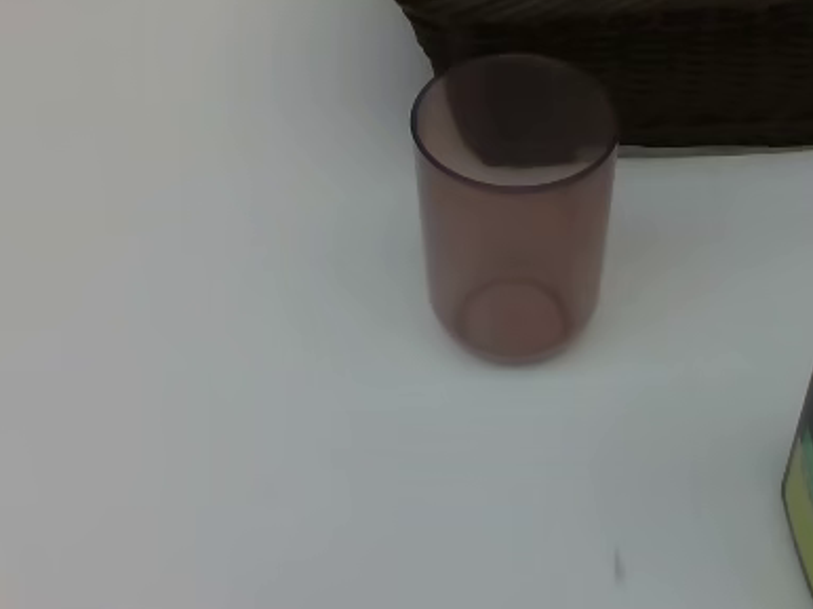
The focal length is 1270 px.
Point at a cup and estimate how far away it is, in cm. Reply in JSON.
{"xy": [517, 131], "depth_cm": 43.8}
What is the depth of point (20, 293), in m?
0.486
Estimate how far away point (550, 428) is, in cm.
45.5
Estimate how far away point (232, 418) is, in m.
0.452
